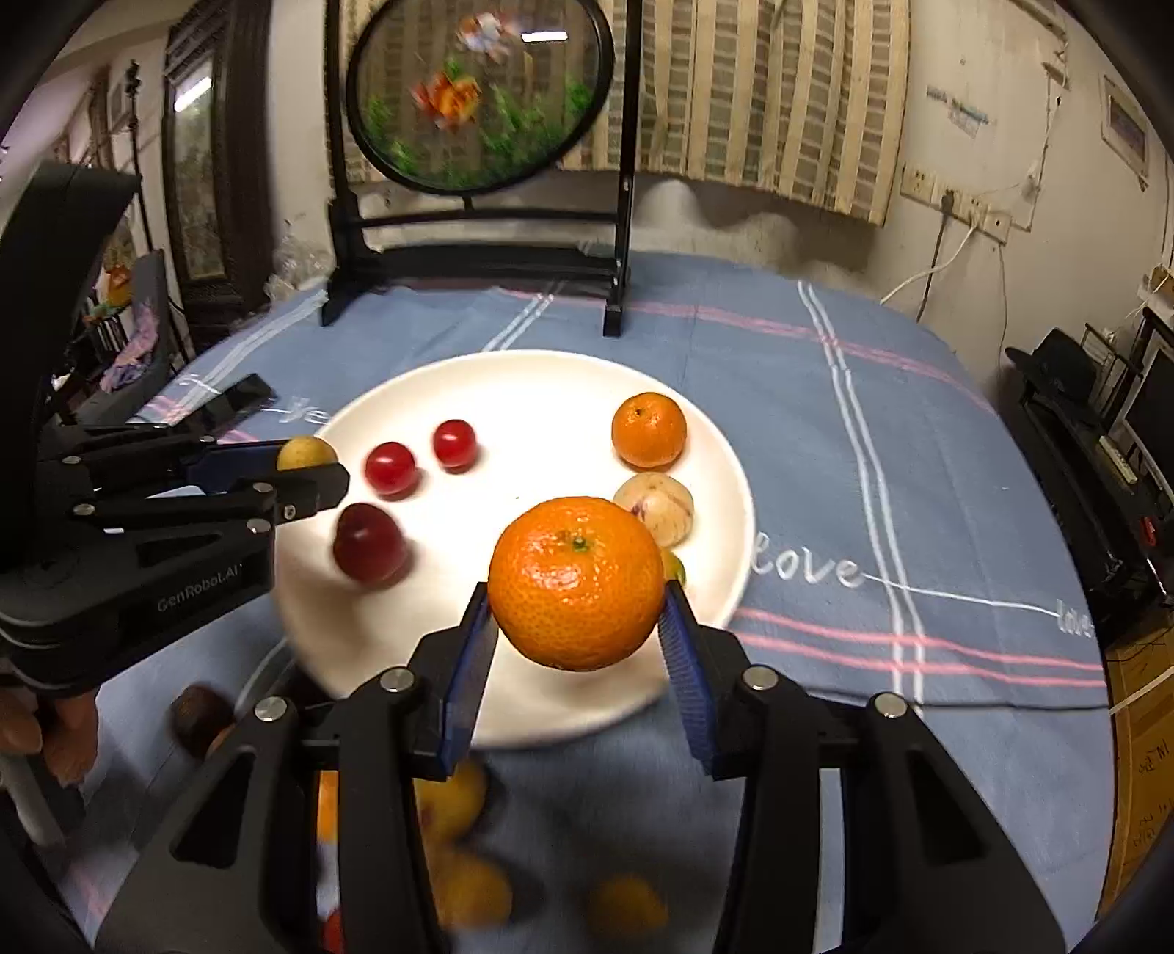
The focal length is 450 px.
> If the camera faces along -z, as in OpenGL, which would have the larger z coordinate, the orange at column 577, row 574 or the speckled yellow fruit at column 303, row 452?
the orange
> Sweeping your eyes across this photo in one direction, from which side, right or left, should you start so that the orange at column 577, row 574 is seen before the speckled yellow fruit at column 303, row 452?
right
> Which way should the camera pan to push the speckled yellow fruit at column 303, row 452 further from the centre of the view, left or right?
right
